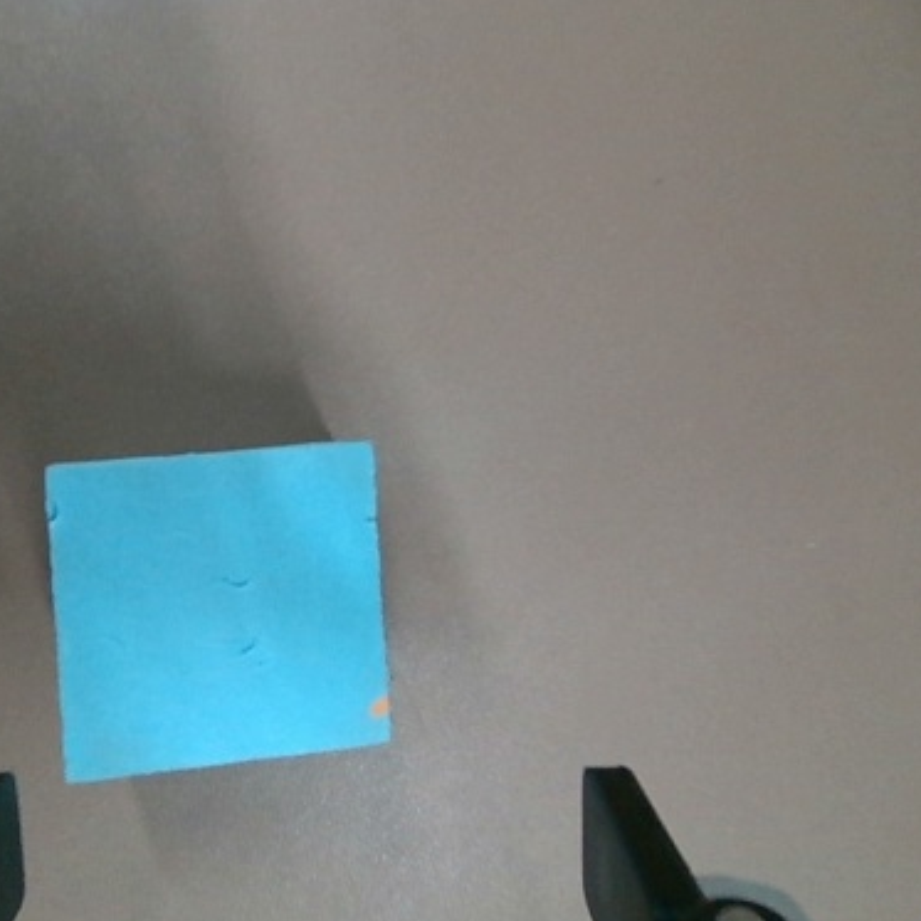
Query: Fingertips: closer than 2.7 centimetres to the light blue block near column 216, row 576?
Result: no
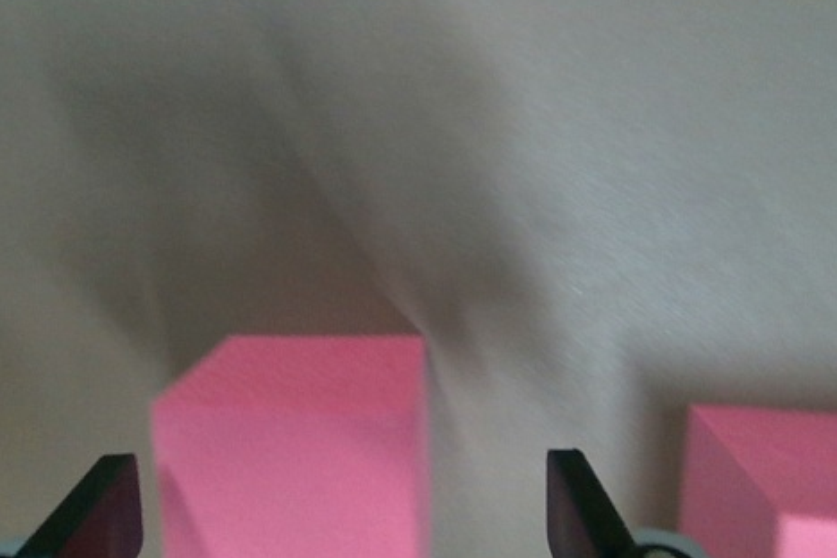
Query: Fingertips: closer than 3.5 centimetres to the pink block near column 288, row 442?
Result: yes
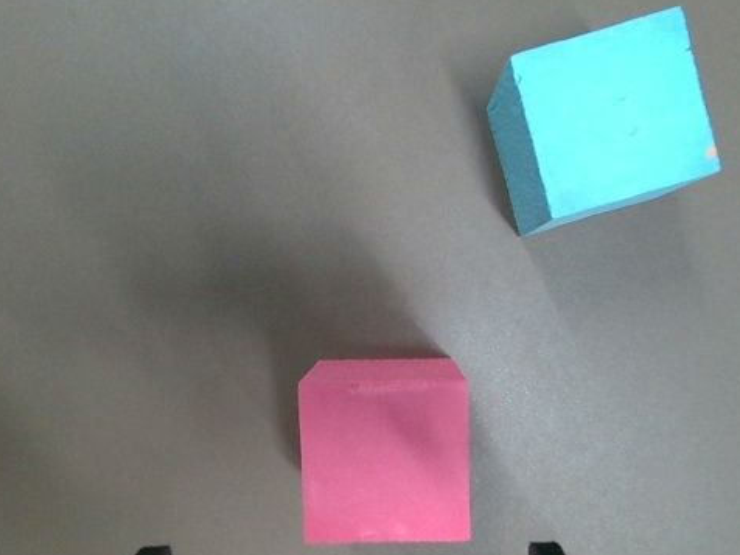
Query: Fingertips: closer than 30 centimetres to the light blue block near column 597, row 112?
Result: yes
